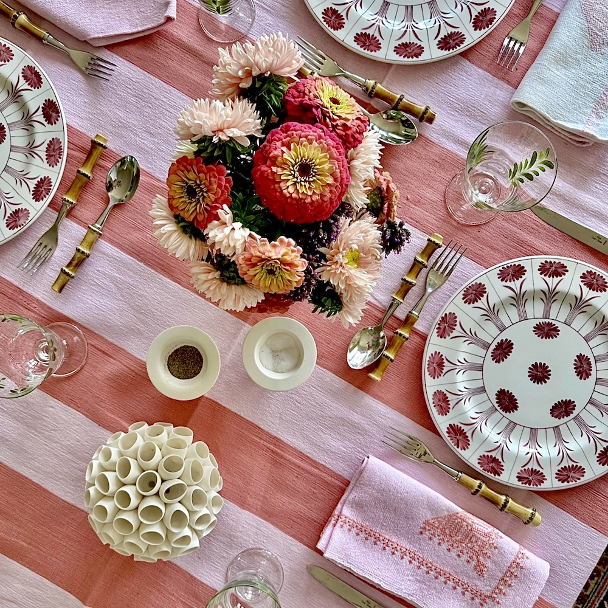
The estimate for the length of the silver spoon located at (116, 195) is 18cm.
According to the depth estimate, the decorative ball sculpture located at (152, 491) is 92cm from the camera.
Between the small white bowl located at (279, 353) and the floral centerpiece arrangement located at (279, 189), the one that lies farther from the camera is the small white bowl.
